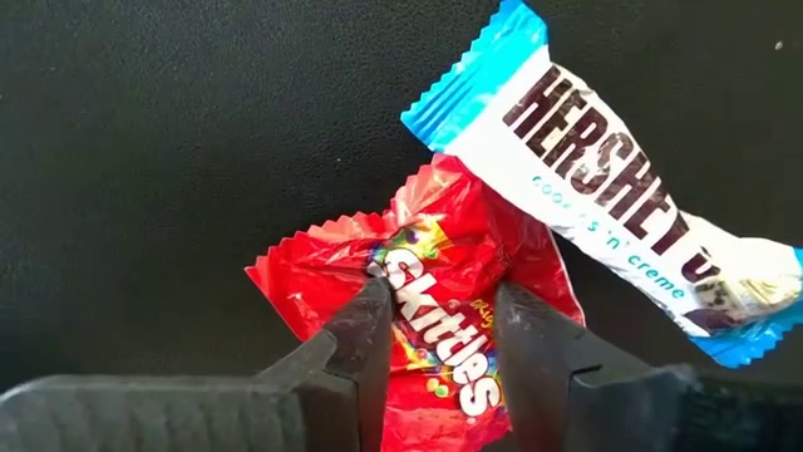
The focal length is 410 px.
Operator: the 3d offset from hand to the blue-and-white bar located at (627, 202) in hand frame
A. right: 1.6 inches / up: 1.2 inches / back: 0.4 inches
B. right: 1.6 inches / down: 1.2 inches / back: 0.4 inches
C. left: 1.6 inches / down: 1.2 inches / back: 0.4 inches
D. left: 1.6 inches / up: 1.2 inches / back: 0.4 inches
Robot: A.
Operator: Determine how far the end effector tips are from the red candy packet located at (427, 301).
Robot: 0.2 inches
